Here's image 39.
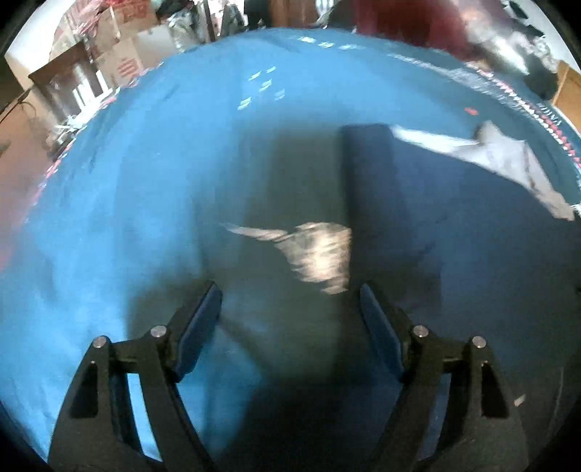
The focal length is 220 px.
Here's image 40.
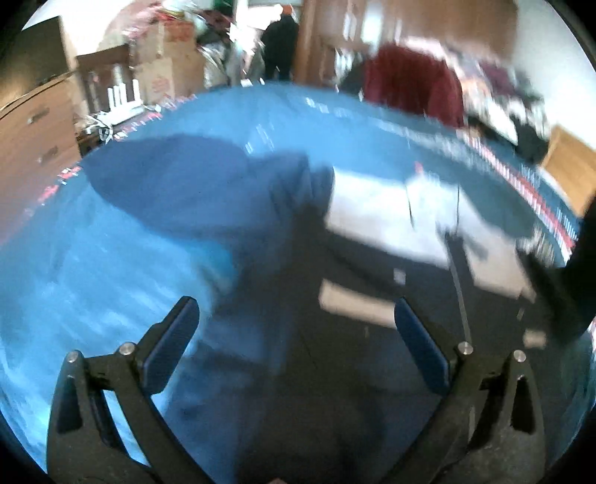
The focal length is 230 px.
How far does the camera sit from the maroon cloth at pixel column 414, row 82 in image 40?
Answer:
approximately 99.0cm
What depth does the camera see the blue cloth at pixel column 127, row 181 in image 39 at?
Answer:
approximately 13.2cm
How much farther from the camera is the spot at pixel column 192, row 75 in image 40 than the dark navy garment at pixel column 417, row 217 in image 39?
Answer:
100.2cm
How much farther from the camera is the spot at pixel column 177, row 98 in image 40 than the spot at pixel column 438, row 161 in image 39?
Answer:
90.7cm
